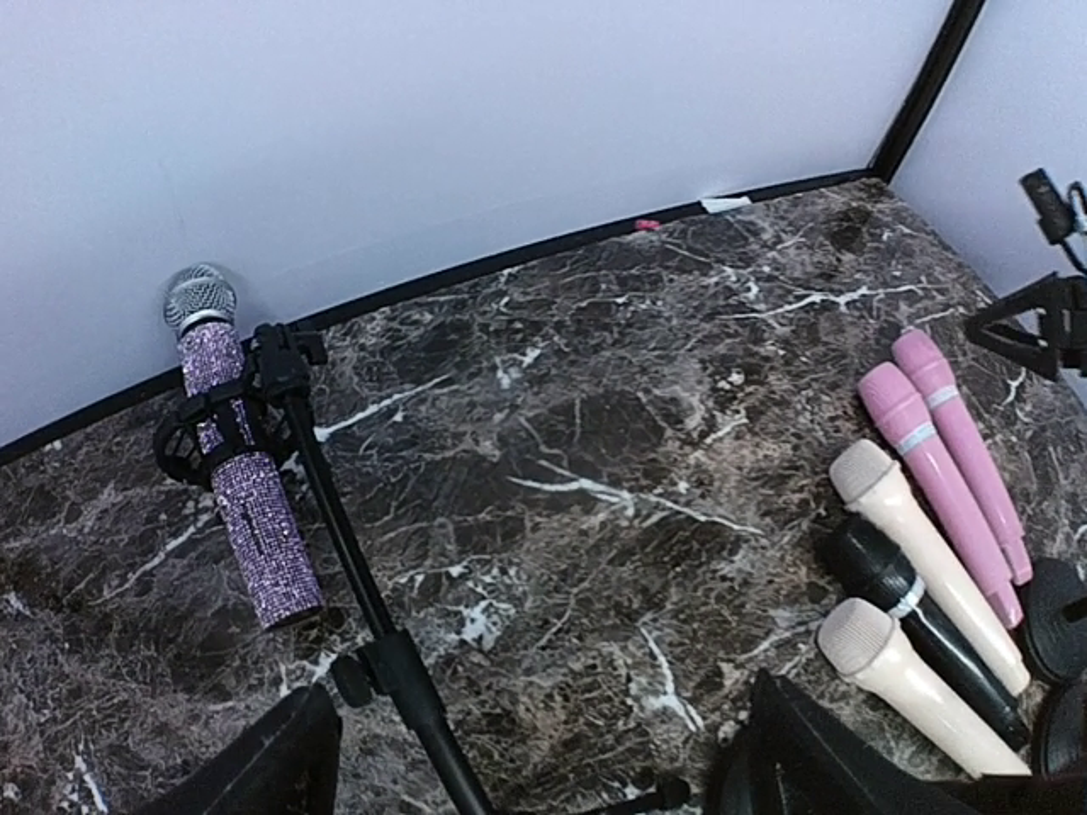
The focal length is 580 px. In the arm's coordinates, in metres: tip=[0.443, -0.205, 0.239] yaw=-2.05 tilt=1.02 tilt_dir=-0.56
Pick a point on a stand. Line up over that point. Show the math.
Stand: at (386, 666)
Going straight down, the gripper lands at: (488, 744)
Gap right in the image ≈ -0.045 m
Gap up in the image ≈ 0.027 m
Image right, in the arm's axes = (cos(yaw), sin(yaw)) = (cos(-2.05), sin(-2.05)) = (-0.461, -0.887)
Image up, in the arm's axes = (-sin(yaw), cos(yaw)) = (0.887, -0.461)
Move = gap right × image right + gap up × image up = -0.045 × (-0.461, -0.887) + 0.027 × (0.887, -0.461) = (0.045, 0.027) m
Goal = tip + move = (0.443, -0.205) + (0.045, 0.027) = (0.488, -0.178) m
Distance to move = √(0.045² + 0.027²) = 0.052 m
Lined up already (within 0.02 m)? 0.052 ≥ 0.02, so no
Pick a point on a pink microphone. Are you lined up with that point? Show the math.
Pink microphone: at (892, 399)
Going straight down, the gripper lands at: (488, 744)
Gap right in the image ≈ 0.295 m
Gap up in the image ≈ 0.212 m
Image right, in the arm's axes = (cos(yaw), sin(yaw)) = (cos(-2.05), sin(-2.05)) = (-0.461, -0.887)
Image up, in the arm's axes = (-sin(yaw), cos(yaw)) = (0.887, -0.461)
Move = gap right × image right + gap up × image up = 0.295 × (-0.461, -0.887) + 0.212 × (0.887, -0.461) = (0.052, -0.359) m
Goal = tip + move = (0.443, -0.205) + (0.052, -0.359) = (0.495, -0.564) m
Distance to move = √(0.052² + (-0.359)²) = 0.363 m
Lined up (within 0.02 m)? 0.363 ≥ 0.02, so no
